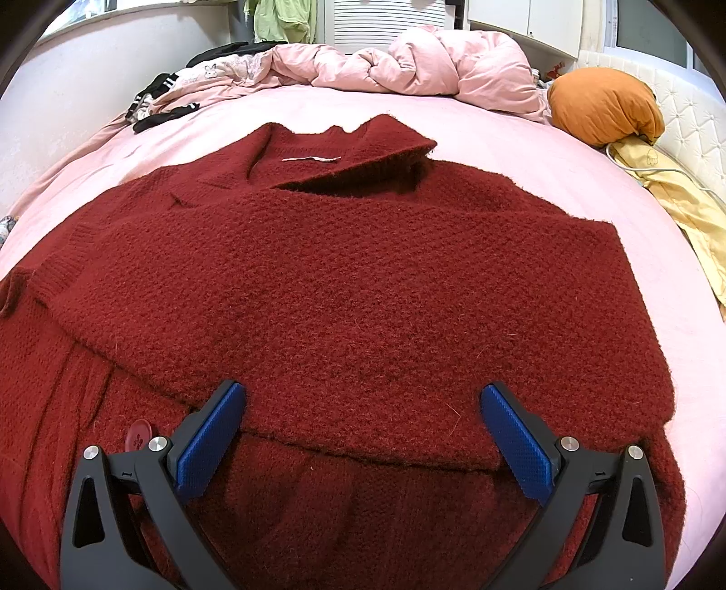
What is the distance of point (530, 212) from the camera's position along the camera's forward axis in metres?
0.15

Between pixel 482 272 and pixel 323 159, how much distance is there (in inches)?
7.02

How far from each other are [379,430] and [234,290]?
0.09 metres

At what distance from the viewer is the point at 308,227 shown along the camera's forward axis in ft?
0.46

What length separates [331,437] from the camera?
8.4 cm

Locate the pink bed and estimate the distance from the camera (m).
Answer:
(567,150), 0.347 m

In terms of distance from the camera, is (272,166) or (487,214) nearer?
(487,214)

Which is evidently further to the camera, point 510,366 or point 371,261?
point 371,261

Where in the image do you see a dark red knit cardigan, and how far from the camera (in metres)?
[354, 282], 0.123 metres

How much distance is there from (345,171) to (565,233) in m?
0.15

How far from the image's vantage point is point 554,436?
6.3 cm

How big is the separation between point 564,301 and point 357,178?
148 millimetres

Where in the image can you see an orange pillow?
[604, 105]

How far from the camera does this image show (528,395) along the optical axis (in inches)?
3.65

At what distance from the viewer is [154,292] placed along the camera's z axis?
120 mm

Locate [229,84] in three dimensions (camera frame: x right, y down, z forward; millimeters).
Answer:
(-423, -710, 614)

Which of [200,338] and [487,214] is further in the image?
[487,214]

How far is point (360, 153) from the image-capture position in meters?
0.18

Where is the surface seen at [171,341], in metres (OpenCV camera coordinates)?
(-0.084, 0.017, 0.102)

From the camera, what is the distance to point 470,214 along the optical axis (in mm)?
148

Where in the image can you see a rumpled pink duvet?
(431, 64)
